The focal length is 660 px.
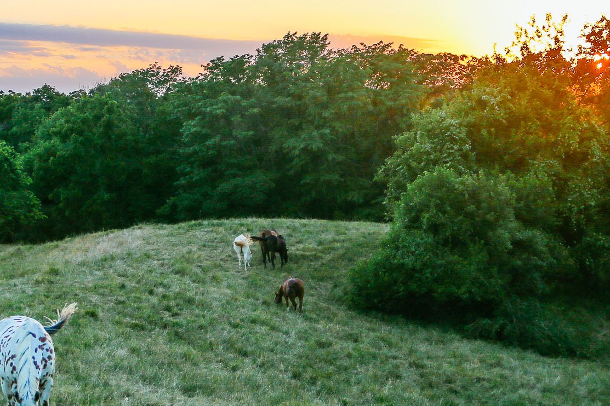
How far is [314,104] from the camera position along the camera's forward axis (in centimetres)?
4976

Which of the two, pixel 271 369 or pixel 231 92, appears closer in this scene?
pixel 271 369

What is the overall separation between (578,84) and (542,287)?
1037cm

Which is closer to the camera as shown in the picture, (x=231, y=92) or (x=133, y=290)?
(x=133, y=290)

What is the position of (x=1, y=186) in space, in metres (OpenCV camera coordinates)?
(-19.58, -1.14, 42.27)

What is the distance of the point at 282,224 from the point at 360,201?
634 inches

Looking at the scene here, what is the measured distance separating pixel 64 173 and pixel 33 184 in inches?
103

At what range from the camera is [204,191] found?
5139cm

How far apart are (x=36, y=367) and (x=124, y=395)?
3806mm

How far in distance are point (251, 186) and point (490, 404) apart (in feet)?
113

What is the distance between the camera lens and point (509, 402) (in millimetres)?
16970

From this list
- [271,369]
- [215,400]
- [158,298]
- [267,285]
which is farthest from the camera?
[267,285]

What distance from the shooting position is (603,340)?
1009 inches

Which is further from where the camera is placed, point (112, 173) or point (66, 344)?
point (112, 173)

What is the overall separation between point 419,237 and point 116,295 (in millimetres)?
10606

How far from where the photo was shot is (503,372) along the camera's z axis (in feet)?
62.7

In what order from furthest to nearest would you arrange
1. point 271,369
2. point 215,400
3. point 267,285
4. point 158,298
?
point 267,285 → point 158,298 → point 271,369 → point 215,400

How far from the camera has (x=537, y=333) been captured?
23.6m

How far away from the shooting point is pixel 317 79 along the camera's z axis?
168 feet

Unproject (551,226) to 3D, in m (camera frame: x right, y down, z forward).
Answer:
(9.99, 0.83, 27.85)

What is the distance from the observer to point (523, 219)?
89.2 feet

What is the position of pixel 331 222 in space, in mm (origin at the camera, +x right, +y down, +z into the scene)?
(1304, 913, 34601)

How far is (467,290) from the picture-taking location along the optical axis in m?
23.2
